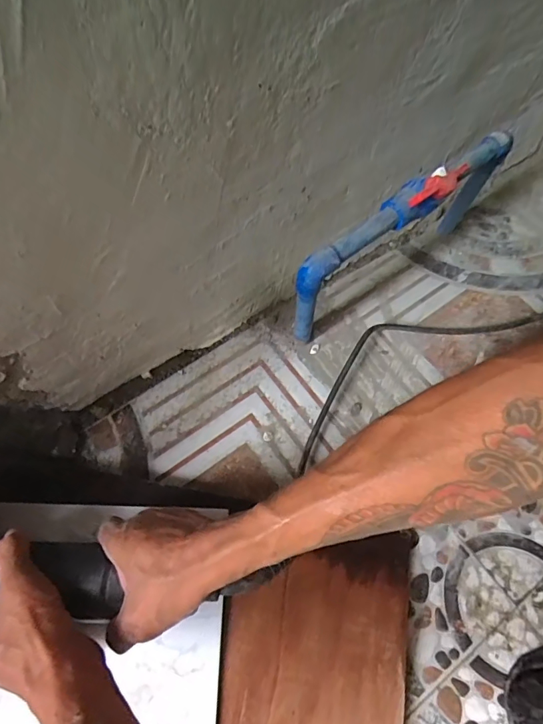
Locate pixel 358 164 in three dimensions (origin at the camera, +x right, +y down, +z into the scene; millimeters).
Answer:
(87, -197, 437)

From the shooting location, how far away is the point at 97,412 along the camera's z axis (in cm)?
49.3

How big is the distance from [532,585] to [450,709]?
0.448 feet

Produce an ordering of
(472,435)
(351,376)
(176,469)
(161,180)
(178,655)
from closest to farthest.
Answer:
(472,435) < (161,180) < (178,655) < (176,469) < (351,376)

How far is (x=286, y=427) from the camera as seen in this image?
0.49 meters

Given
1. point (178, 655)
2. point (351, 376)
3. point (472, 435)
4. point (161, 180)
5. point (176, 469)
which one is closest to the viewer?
point (472, 435)

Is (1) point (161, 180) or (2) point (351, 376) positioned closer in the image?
(1) point (161, 180)

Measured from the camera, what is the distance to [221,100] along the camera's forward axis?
289mm

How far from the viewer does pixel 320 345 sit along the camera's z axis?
0.53 meters

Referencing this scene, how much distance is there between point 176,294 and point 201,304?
0.137ft

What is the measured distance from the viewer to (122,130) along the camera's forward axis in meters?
0.26

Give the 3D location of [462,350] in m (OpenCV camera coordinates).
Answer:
(0.231, -0.014, 0.530)

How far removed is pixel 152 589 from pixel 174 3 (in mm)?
350

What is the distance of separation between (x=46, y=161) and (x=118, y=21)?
0.08 m

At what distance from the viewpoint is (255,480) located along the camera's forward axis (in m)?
0.47

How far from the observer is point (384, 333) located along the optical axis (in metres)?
0.53

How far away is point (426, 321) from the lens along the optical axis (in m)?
0.55

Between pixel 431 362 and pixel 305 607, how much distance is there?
0.30m

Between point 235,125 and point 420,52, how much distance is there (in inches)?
7.30

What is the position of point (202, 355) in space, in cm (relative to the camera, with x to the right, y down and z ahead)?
(-8.3, -0.8, 52.8)

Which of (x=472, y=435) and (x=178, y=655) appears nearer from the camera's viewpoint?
(x=472, y=435)

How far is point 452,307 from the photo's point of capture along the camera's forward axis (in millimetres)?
556

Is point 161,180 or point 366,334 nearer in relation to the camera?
point 161,180
